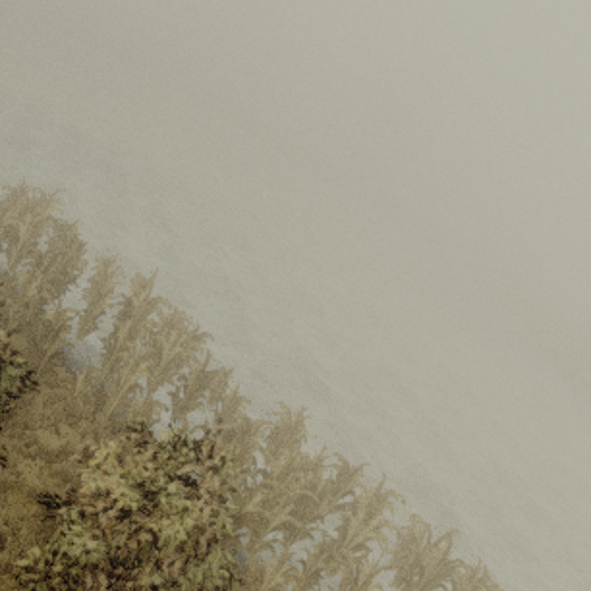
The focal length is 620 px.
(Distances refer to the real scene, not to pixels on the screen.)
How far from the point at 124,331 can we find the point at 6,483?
4.10m

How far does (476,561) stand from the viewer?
16.6 meters

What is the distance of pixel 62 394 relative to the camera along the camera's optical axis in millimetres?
11605

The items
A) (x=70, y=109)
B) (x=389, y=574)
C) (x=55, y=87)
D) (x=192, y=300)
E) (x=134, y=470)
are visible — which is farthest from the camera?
(x=55, y=87)

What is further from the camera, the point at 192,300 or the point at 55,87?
the point at 55,87

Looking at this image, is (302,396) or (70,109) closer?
(302,396)

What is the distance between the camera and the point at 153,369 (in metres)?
14.0

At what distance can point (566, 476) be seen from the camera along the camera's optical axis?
1033 inches

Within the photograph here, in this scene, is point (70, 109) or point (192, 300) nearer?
point (192, 300)

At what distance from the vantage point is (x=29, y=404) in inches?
432

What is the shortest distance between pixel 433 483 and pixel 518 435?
969 centimetres

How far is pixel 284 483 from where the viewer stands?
11.8m

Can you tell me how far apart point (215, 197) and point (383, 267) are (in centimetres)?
1361

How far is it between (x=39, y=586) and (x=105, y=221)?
661 inches

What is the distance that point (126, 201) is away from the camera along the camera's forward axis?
84.7 feet

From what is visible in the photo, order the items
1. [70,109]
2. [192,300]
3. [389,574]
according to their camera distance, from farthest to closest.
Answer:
[70,109], [192,300], [389,574]
